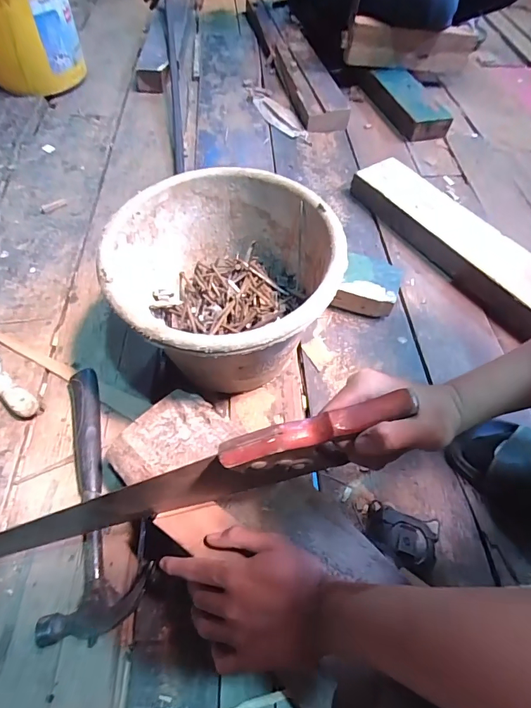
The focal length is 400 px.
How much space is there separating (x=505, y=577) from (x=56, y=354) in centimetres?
66.9

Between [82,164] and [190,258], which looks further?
[82,164]

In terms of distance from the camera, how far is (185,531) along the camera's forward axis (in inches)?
15.12

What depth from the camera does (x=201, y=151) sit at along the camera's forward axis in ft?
2.988

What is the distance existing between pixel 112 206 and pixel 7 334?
1.094 ft

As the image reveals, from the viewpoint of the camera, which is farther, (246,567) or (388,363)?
(388,363)

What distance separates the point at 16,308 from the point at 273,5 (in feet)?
4.088

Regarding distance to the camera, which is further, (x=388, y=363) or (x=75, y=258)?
(x=75, y=258)

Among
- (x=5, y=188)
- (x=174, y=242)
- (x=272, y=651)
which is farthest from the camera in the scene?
(x=5, y=188)

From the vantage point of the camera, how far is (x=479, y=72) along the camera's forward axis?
1190 millimetres

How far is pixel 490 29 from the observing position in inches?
48.25

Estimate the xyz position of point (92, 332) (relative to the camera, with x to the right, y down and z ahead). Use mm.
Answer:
(-274, -35, 627)

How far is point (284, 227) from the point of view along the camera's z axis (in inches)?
21.96

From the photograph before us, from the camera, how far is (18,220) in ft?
2.500

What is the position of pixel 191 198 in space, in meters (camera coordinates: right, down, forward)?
(-0.102, -0.213, 0.544)

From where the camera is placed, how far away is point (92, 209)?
0.786 m

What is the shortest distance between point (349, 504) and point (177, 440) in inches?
9.12

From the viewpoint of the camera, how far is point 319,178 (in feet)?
2.821

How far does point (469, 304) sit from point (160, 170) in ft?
2.265

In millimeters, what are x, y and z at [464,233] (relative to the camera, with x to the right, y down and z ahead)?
(356, -215, 711)

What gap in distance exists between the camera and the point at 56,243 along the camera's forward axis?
73.5cm

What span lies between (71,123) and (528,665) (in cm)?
119.1

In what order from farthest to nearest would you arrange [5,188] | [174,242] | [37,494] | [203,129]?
[203,129], [5,188], [174,242], [37,494]
